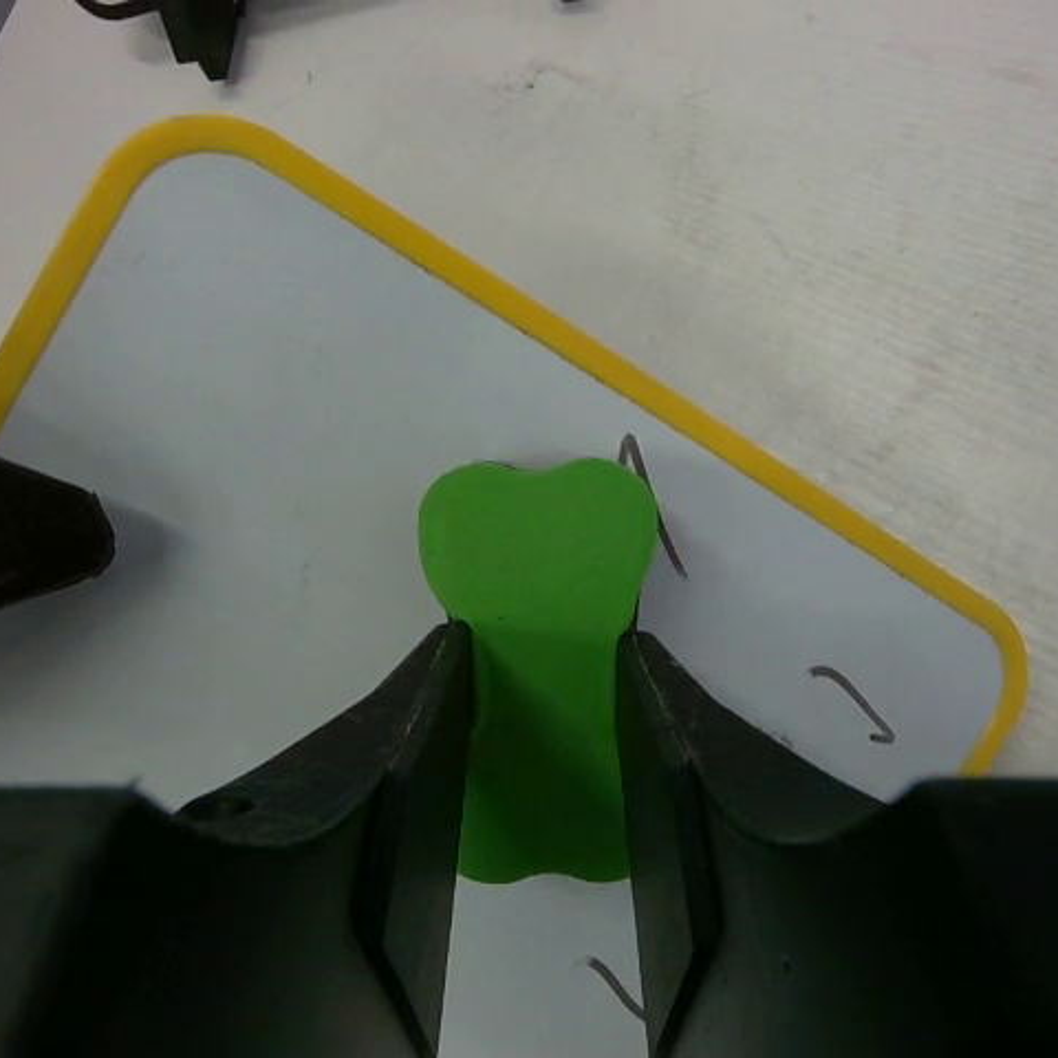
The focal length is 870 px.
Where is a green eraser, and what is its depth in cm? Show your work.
Position in the image: (538, 556)
Edges: (537, 472), (537, 871)
Size in pixels = 871 - 472 = 399 px
Physical size ~ 6.6 cm
Depth = focal length * physical size / size in pixels = 870 * 6.6 / 399 = 14.4 cm
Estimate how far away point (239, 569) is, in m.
0.153
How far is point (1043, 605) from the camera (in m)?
0.215
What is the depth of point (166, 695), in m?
0.153
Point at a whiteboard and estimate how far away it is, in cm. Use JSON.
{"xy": [258, 380], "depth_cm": 14.9}
